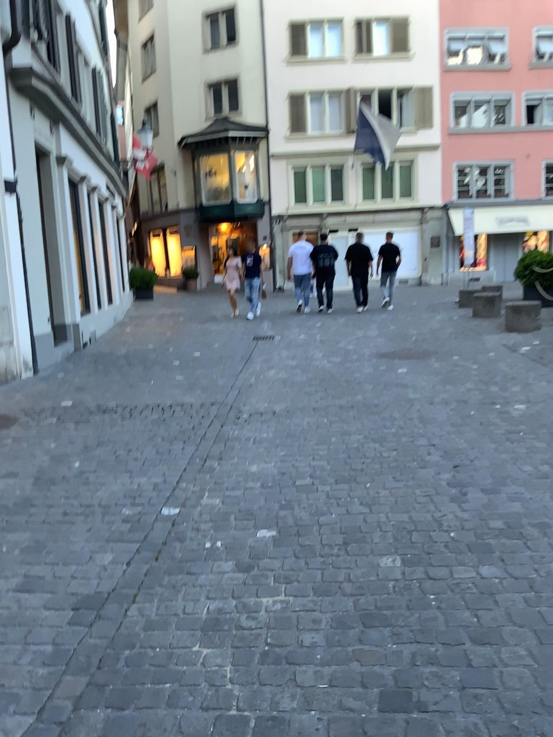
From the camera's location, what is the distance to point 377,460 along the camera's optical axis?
363cm

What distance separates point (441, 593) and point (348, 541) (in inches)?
20.9

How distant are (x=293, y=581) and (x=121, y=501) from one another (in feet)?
4.21

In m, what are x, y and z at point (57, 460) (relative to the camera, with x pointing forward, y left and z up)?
(3.94, 1.40, -0.64)

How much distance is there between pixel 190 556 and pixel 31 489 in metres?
1.33

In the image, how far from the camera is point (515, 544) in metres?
2.50

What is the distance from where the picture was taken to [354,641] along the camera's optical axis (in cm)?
194

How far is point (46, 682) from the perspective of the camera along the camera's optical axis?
6.14ft

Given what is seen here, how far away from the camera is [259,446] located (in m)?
4.07

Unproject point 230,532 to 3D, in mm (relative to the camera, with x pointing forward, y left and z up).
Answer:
(2814, 206, -790)

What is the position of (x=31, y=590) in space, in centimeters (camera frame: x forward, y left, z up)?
(241, 96, -90)

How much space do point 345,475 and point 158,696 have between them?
1.85 meters

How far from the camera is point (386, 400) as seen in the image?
4.97 m

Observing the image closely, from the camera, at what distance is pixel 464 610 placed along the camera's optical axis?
2070mm

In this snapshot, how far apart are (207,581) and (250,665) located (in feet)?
1.84

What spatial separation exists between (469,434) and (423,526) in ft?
4.81

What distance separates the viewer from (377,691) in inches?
67.8

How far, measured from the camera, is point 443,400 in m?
4.86
